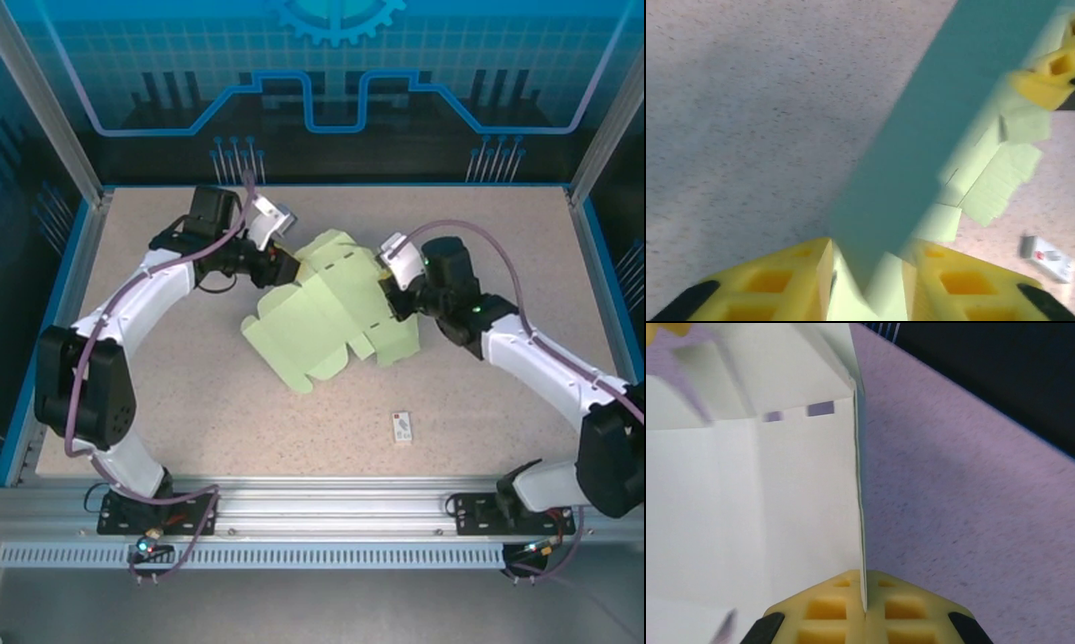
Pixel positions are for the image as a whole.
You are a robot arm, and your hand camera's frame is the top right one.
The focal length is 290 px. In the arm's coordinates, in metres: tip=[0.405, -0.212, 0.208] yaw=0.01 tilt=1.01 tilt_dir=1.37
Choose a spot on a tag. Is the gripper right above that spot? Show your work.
Tag: pixel (1048, 254)
Where the gripper would land: (799, 284)
Error right in the picture: about 0.286 m
Error up in the picture: about 0.039 m
Picture right, in the arm's axes = (cos(yaw), sin(yaw)) = (cos(0.01), sin(0.01)) = (1.000, 0.010)
Picture up, in the arm's axes = (-sin(yaw), cos(yaw)) = (-0.010, 1.000)
Move = error right * picture right + error up * picture up = 0.286 * (1.000, 0.010) + 0.039 * (-0.010, 1.000) = (0.286, 0.042) m
Target = tip + move = (0.405, -0.212) + (0.286, 0.042) = (0.691, -0.170) m
Length of the move = sqrt(0.286^2 + 0.042^2) = 0.289 m
Lined up (within 0.02 m)? 0.289 >= 0.02, so no
